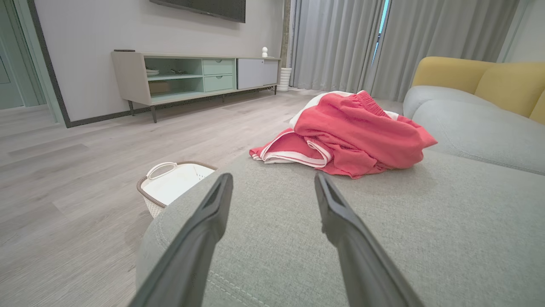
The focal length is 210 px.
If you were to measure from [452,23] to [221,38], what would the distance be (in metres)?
3.087

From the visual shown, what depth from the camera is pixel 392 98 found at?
11.010 ft

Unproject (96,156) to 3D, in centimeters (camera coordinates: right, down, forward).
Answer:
(-99.3, -3.4, 114.0)

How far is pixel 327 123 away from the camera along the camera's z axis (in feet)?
1.041

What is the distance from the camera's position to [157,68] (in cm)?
180.2

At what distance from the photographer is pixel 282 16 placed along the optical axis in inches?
127.76

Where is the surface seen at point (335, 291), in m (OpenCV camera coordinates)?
(0.055, 0.113, 0.181)

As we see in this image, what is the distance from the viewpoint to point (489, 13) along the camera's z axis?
2449mm

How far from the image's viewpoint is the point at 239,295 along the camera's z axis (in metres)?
0.183

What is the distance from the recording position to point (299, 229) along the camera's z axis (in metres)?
0.235

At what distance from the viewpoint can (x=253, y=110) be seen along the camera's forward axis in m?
2.245

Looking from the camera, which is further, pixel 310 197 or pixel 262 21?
pixel 262 21

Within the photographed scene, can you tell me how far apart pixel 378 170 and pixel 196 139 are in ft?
4.344

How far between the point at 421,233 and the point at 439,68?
2886 mm

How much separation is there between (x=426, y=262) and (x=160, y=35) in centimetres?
235.4

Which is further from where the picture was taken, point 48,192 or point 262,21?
point 262,21

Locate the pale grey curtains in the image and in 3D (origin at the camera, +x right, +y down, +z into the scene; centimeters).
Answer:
[336, 42], at (107.9, -203.1, 347.6)

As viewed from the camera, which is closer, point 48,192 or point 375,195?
point 375,195
